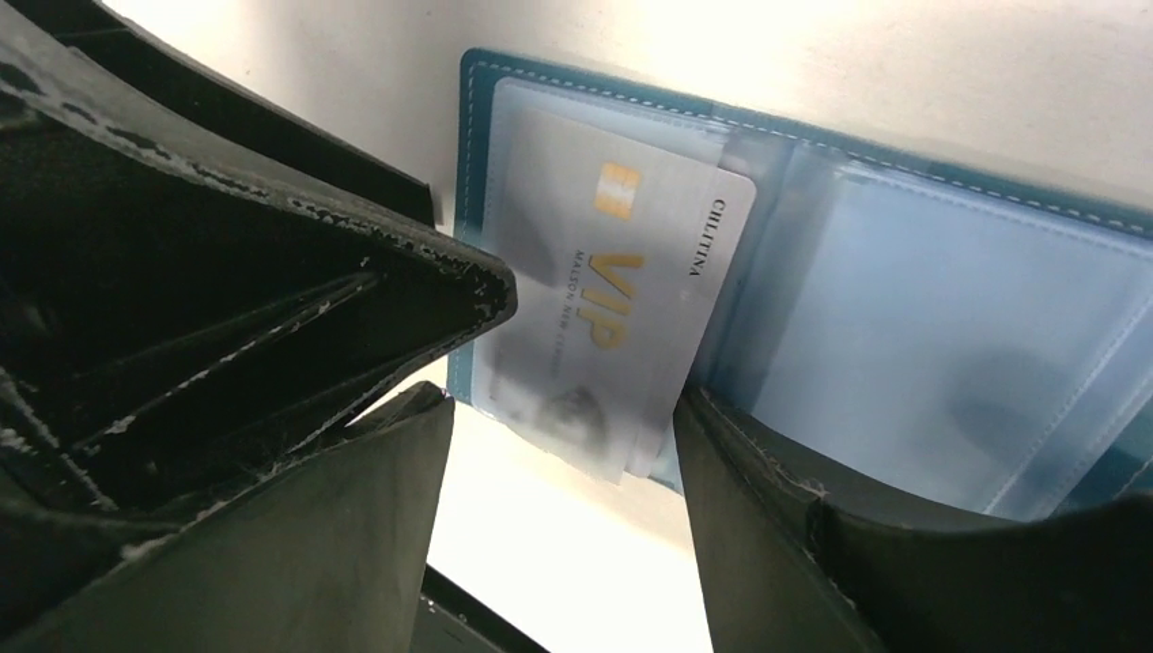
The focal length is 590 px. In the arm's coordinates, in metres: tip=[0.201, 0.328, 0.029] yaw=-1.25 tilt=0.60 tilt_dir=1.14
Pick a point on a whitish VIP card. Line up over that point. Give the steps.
Whitish VIP card: pixel (613, 216)
Going straight down, the gripper lands at: (574, 382)
Error right in the picture ≈ 0.009 m
Error up in the picture ≈ 0.046 m
Picture right, in the arm's axes = (cos(yaw), sin(yaw)) = (cos(-1.25), sin(-1.25)) = (0.315, -0.949)
Picture up, in the arm's axes = (-sin(yaw), cos(yaw)) = (0.949, 0.315)
Move = error right · picture right + error up · picture up = 0.009 · (0.315, -0.949) + 0.046 · (0.949, 0.315) = (0.046, 0.006) m
Target = tip + move = (0.201, 0.328) + (0.046, 0.006) = (0.247, 0.334) m
Distance to move = √(0.046² + 0.006²) = 0.046 m
Already lined up (within 0.02 m)? 0.046 ≥ 0.02, so no
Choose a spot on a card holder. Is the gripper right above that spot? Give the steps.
Card holder: pixel (926, 336)
Going straight down, the gripper lands at: (574, 382)
Error right in the picture ≈ 0.076 m
Error up in the picture ≈ 0.031 m
Picture right, in the arm's axes = (cos(yaw), sin(yaw)) = (cos(-1.25), sin(-1.25)) = (0.315, -0.949)
Picture up, in the arm's axes = (-sin(yaw), cos(yaw)) = (0.949, 0.315)
Move = error right · picture right + error up · picture up = 0.076 · (0.315, -0.949) + 0.031 · (0.949, 0.315) = (0.053, -0.062) m
Target = tip + move = (0.201, 0.328) + (0.053, -0.062) = (0.254, 0.266) m
Distance to move = √(0.053² + (-0.062)²) = 0.082 m
Lined up (within 0.02 m)? 0.082 ≥ 0.02, so no
